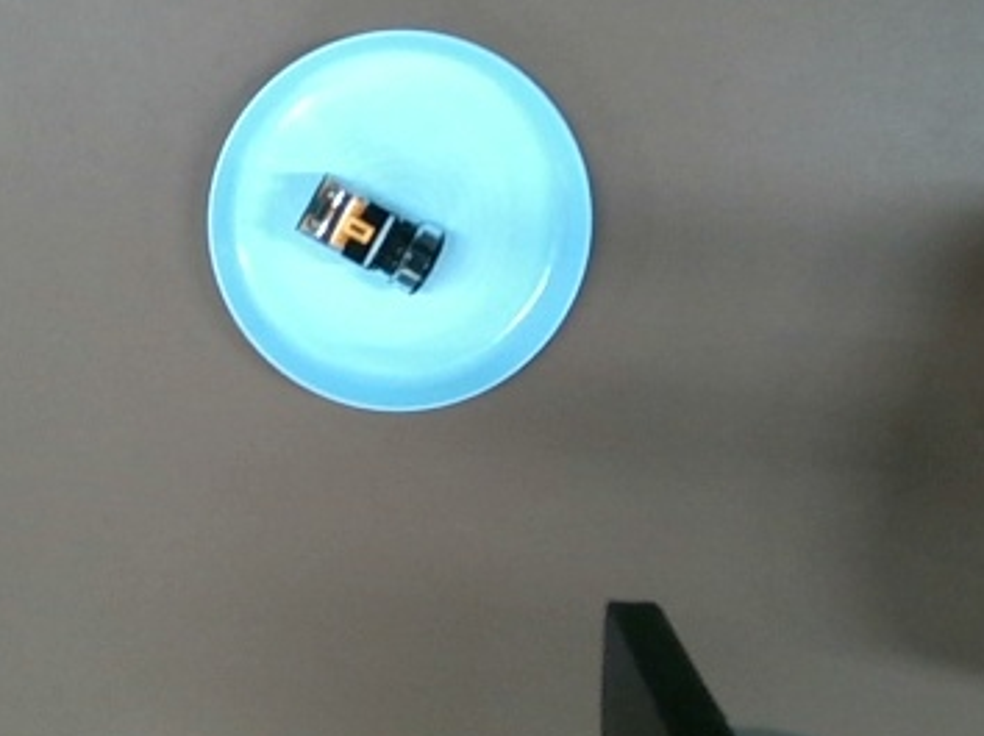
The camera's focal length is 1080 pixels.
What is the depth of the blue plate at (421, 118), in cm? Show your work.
Physical size ≈ 18.6 cm
Opposite edges: (209, 220), (590, 220)
Size in pixels = 590 − 209 = 381 px
Depth = focal length × physical size / size in pixels = 1080 × 18.6 / 381 = 52.7 cm
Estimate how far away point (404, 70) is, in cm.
52.4
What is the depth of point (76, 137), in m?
0.539
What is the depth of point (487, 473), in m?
0.559
